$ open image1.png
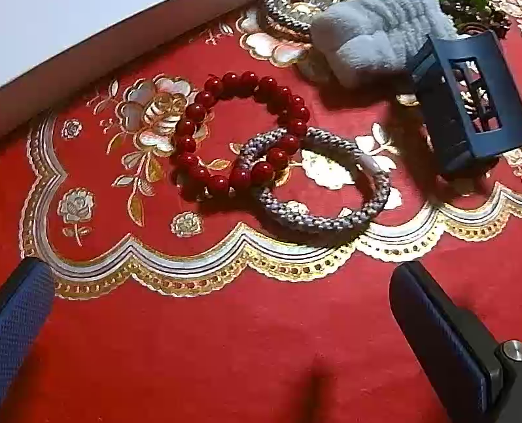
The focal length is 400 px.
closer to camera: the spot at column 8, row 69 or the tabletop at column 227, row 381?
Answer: the tabletop at column 227, row 381
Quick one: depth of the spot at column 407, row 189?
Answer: 7.2in
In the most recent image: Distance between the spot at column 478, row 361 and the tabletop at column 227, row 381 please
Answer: 3.6in
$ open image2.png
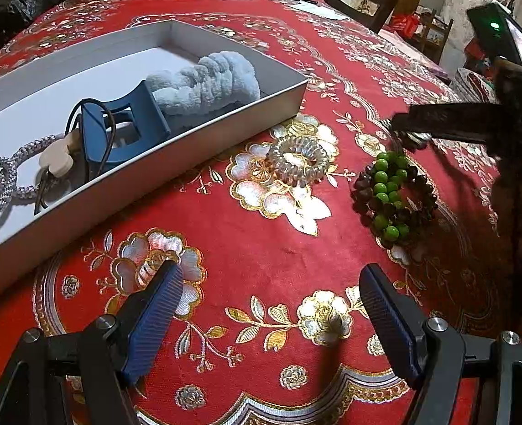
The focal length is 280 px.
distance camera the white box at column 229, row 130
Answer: 6.5in
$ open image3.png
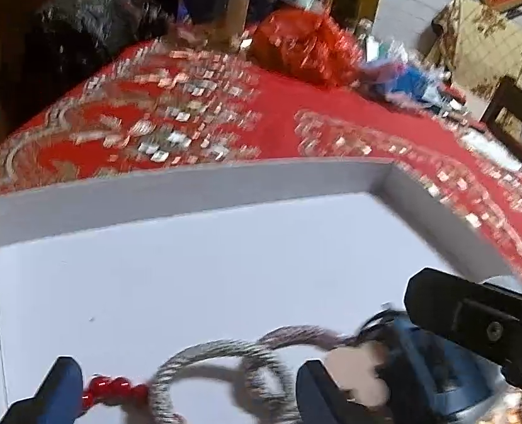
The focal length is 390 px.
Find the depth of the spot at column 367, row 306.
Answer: 9.1in
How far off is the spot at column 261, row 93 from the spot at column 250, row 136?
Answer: 6.9in
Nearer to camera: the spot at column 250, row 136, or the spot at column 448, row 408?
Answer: the spot at column 448, row 408
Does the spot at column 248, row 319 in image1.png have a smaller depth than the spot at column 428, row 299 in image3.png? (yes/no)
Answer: no
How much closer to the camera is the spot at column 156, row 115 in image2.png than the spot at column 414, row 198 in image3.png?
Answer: 7.6in
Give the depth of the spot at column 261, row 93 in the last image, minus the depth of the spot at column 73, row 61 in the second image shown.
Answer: 13.2in
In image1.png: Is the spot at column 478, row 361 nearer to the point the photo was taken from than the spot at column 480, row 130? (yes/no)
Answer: yes
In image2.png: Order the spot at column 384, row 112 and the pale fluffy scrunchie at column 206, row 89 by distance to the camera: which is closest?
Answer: the pale fluffy scrunchie at column 206, row 89
